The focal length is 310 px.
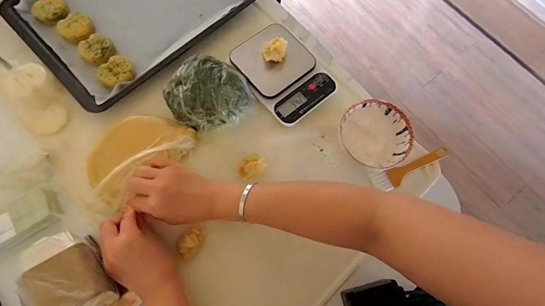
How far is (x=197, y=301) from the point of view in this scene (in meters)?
0.441

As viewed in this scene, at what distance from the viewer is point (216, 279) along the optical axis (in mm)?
456

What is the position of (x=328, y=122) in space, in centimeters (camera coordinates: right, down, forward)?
(9.9, -5.4, 54.6)

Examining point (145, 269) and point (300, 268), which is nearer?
point (145, 269)

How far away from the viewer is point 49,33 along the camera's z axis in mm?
568

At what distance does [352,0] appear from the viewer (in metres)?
1.579

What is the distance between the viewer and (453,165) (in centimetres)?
129.8

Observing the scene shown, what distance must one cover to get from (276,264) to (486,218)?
3.815 ft

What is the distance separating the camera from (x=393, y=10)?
1.545m

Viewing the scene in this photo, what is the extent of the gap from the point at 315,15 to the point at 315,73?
1145 millimetres

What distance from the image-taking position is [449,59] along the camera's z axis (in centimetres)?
147.0

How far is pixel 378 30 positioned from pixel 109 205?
4.752ft

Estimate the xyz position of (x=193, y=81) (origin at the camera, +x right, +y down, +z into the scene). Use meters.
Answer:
(-0.124, -0.113, 0.487)

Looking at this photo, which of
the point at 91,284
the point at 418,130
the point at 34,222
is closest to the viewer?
the point at 91,284

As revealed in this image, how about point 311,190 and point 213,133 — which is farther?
point 213,133

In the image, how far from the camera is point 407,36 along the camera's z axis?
1.501m

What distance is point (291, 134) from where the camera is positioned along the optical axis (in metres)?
0.533

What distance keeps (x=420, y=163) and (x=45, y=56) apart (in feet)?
2.248

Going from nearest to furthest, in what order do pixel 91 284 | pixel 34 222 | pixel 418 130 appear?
pixel 91 284
pixel 34 222
pixel 418 130

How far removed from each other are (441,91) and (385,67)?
27.3cm

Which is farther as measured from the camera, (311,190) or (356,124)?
(356,124)

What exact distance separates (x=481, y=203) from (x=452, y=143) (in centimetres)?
26.8

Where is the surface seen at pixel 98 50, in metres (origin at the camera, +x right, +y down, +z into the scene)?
(-0.309, -0.182, 0.548)
